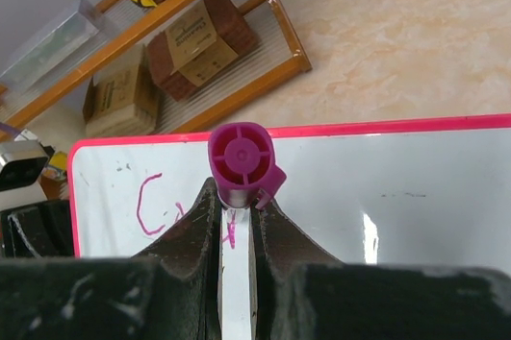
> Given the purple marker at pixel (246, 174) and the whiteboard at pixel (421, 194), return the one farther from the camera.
That would be the whiteboard.
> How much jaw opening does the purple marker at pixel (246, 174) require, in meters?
It measures about 0.015m.
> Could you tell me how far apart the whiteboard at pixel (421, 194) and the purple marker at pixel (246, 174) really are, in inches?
Looks like 4.4in.
